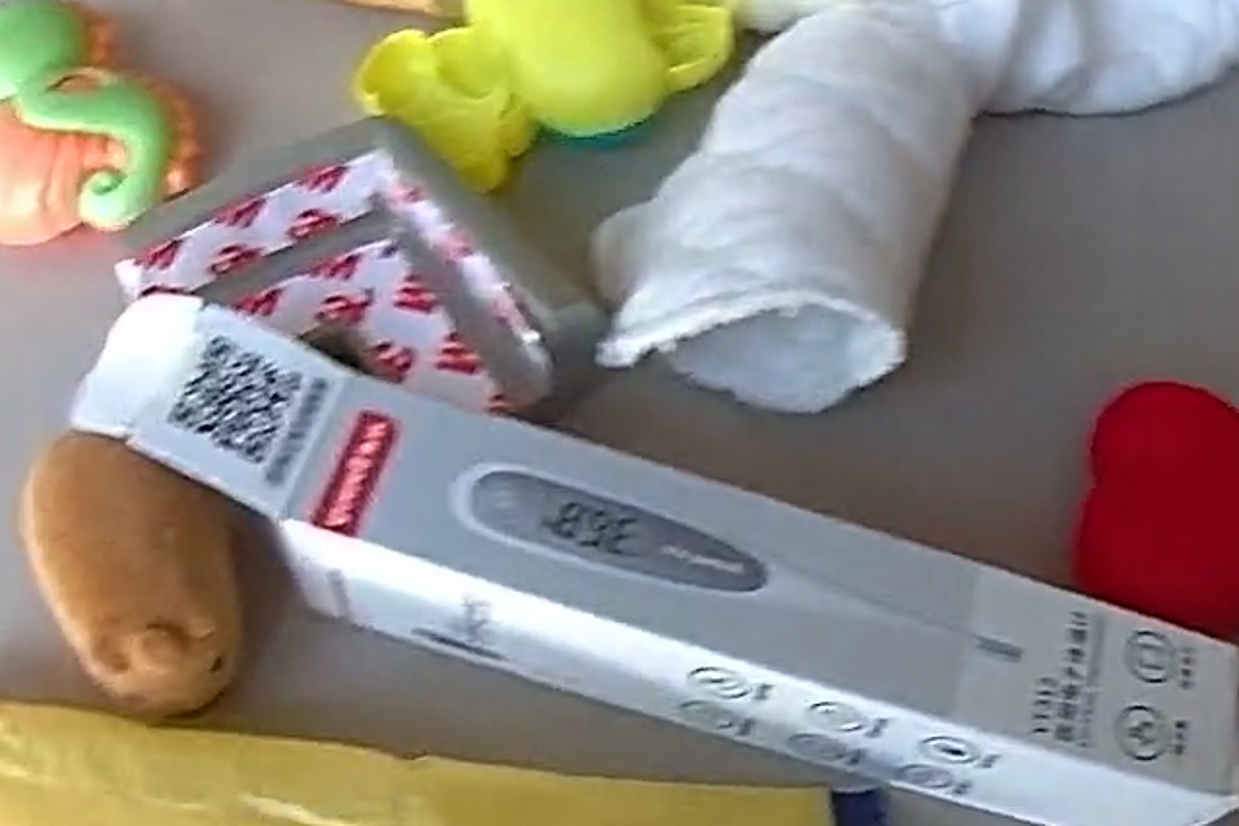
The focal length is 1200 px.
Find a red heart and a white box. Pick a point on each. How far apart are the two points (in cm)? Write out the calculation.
Red heart: at (1195, 532), depth: about 18.3 cm
White box: at (549, 557), depth: about 16.4 cm
Difference in the image plane: about 10.2 cm
Depth difference = 18.3 - 16.4 = 1.9 cm
Total distance = sqrt(difference in the image plane^2 + depth difference^2) = sqrt(10.2^2 + 1.9^2) = 10.4 cm
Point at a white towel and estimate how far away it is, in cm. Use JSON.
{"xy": [774, 260], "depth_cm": 17.0}
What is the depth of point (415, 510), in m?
0.165
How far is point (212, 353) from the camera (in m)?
0.164
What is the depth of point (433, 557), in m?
0.162
